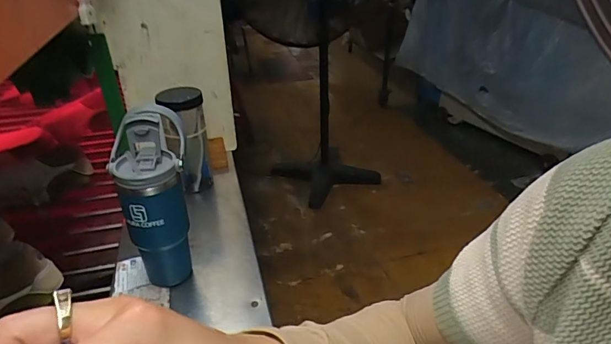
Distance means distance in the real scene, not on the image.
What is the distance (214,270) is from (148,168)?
0.220 meters

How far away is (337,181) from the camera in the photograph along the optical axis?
2364 millimetres

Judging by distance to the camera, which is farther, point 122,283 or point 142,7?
point 142,7

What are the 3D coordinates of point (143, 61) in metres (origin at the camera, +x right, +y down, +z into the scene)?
(-0.357, -0.244, 0.935)

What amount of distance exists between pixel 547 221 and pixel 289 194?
2214 millimetres

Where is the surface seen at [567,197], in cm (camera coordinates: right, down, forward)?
(13.9, 1.4, 22.5)

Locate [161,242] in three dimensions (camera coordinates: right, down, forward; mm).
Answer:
(-216, 106, 636)

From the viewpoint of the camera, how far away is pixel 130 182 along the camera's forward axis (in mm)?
570

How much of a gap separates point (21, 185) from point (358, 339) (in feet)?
3.138

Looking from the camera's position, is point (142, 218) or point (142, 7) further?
point (142, 7)

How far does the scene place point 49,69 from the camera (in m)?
0.864

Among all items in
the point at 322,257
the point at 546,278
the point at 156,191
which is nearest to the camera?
the point at 546,278

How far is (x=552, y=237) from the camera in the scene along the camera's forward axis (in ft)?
0.737

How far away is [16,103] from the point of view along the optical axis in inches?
60.02

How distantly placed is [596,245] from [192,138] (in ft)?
2.521

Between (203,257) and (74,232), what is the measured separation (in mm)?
371

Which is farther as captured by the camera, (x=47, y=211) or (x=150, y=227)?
(x=47, y=211)

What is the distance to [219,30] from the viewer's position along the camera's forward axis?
881mm

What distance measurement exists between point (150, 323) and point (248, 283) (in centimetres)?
50.9

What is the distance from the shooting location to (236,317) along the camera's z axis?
624 millimetres

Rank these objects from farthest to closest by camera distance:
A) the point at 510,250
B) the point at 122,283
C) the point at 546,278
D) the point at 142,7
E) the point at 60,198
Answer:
1. the point at 60,198
2. the point at 142,7
3. the point at 122,283
4. the point at 510,250
5. the point at 546,278

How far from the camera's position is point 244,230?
2.618 feet

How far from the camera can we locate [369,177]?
2450 millimetres
